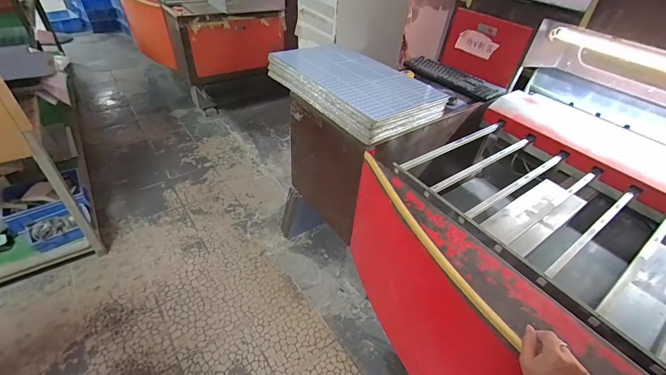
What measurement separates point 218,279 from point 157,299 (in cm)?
29.0

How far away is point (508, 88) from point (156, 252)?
194.1 centimetres

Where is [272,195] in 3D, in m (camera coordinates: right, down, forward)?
(-0.406, 0.051, 2.119)

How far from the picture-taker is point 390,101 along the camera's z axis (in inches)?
39.22

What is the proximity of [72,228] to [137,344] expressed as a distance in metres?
0.715

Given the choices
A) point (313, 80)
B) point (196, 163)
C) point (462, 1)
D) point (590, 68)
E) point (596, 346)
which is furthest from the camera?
point (196, 163)

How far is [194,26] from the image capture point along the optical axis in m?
2.180

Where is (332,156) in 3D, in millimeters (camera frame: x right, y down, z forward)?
(-3, -107, 1105)

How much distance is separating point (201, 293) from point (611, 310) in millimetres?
1570

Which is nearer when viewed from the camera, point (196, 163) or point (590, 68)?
point (590, 68)

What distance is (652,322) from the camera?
2.126 feet

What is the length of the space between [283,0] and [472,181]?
2027 millimetres

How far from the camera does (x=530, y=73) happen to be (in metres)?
1.502

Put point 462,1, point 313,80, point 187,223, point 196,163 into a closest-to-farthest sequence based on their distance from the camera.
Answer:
point 313,80
point 462,1
point 187,223
point 196,163

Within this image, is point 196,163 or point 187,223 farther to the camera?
point 196,163

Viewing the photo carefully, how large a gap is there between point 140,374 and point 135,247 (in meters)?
0.703

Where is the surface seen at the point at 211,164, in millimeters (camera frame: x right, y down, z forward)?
(-920, -177, 2393)

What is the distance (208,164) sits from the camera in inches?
94.16

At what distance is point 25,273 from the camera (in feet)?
4.970

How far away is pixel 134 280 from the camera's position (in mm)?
1611

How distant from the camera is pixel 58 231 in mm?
1591

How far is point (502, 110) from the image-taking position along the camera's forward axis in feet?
3.929

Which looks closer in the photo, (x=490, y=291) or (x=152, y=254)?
(x=490, y=291)
